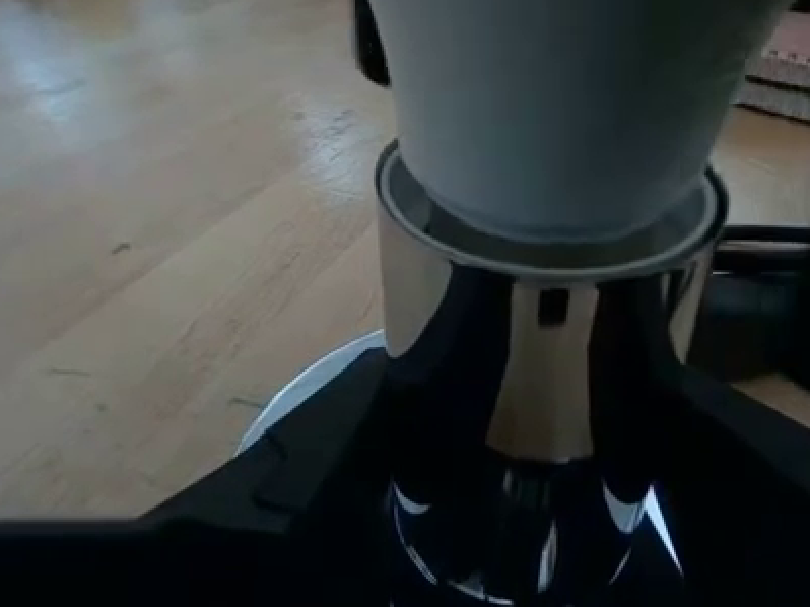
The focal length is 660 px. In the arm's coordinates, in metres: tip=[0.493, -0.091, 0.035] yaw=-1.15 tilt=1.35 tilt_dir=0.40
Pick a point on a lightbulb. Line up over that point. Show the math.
Lightbulb: at (565, 47)
Going straight down, the gripper lands at: (486, 531)
Error right in the picture ≈ -0.007 m, ignoring height (the point only appears right of the landing spot because of the viewpoint)
Error up in the picture ≈ -0.024 m, ignoring height (the point only appears above the landing spot because of the viewpoint)
Picture right, in the arm's axes = (cos(yaw), sin(yaw)) = (cos(-1.15), sin(-1.15)) = (0.408, -0.913)
Picture up, in the arm's axes = (-sin(yaw), cos(yaw)) = (0.913, 0.408)
Move = error right * picture right + error up * picture up = -0.007 * (0.408, -0.913) + (-0.024) * (0.913, 0.408) = (-0.025, -0.003) m
Target = tip + move = (0.493, -0.091) + (-0.025, -0.003) = (0.468, -0.094) m
Length of the move = sqrt((-0.025)^2 + (-0.003)^2) = 0.025 m
Lined up before the move (within 0.02 m)? 0.025 >= 0.02, so no
